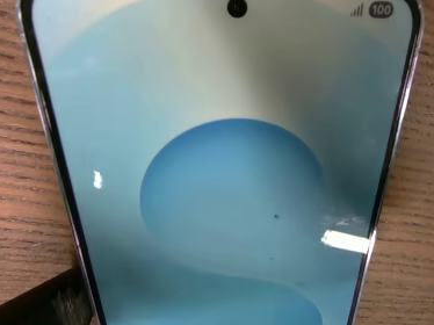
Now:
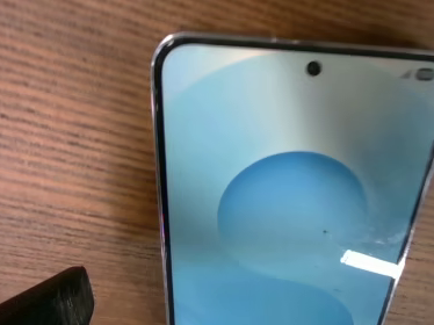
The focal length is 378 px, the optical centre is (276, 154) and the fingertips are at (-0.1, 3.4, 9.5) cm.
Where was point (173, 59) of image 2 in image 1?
[46, 1]
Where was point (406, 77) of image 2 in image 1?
[358, 14]
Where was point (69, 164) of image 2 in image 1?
out of view
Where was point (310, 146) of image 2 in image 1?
[247, 112]
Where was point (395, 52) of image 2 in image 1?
out of view
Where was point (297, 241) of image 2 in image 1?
[244, 229]
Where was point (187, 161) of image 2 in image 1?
[90, 138]
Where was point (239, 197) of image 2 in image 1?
[165, 179]
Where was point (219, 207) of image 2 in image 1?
[141, 193]
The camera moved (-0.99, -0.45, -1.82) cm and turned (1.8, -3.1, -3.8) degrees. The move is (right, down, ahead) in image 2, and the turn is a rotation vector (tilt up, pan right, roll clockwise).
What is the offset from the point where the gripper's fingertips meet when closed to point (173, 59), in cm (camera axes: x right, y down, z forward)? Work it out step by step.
Match in image 1: (46, 1)
Lens distortion: small
Corrected for the turn = (46, 1) rotated by (-1.8, 3.1, 3.8) degrees = (85, 5)
Shift in x = 85 - 173 = -88 px
Pixels from centre = 85 - 276 = -191 px
Depth = (focal length * move right - pixels from centre * move ahead) / shift = (378 * (-0.99) - (-191) * (-1.82)) / (-88) = (-374.22 - 347.62) / (-88) = -721.84 / (-88) = 8.2 cm
Right of the camera = (x - centre x) * depth / focal length = (173 - 276) * 8.2 / 378 = -2.2 cm
Down from the camera = (y - centre y) * depth / focal length = (59 - 154) * 8.2 / 378 = -2.1 cm
From the fingertips = (right, down, depth) - fingertips = (-2.2, -2.1, 8.2) - (-0.1, 3.4, 9.5) = (-2.1, -5.5, -1.3) cm
Between the fingers? no
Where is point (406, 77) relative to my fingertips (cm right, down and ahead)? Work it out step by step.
Match in image 1: (358, 14)
Lens distortion: small
Corrected for the turn = (358, 14) rotated by (-1.8, 3.1, 3.8) degrees = (387, 32)
Shift in y = 32 - 77 = -45 px
Pixels from centre = 32 - 154 = -122 px
Depth = (focal length * move down - pixels from centre * move ahead) / shift = (378 * (-0.45) - (-122) * (-1.82)) / (-45) = (-170.1 - 222.04) / (-45) = -392.14 / (-45) = 8.7 cm
Right of the camera = (x - centre x) * depth / focal length = (406 - 276) * 8.7 / 378 = 3.0 cm
Down from the camera = (y - centre y) * depth / focal length = (77 - 154) * 8.7 / 378 = -1.8 cm
From the fingertips = (right, down, depth) - fingertips = (3.0, -1.8, 8.7) - (-0.1, 3.4, 9.5) = (3.1, -5.2, -0.8) cm
Between the fingers? no
